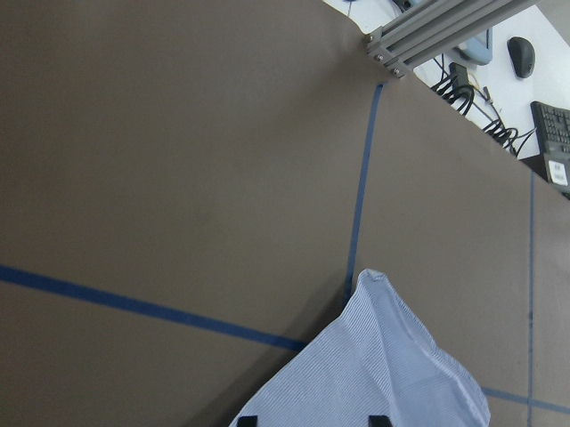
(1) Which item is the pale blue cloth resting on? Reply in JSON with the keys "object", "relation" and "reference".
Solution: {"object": "pale blue cloth", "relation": "on", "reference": "brownish-grey surface"}
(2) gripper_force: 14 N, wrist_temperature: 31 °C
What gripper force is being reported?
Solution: The gripper force is 14 N.
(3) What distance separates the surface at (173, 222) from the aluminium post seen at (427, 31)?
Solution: 29.6 centimeters
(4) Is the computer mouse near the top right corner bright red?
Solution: No, the computer mouse is black.
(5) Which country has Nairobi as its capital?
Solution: Kenya
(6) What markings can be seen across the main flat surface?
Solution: The surface is marked with straight blue lines that cross it.
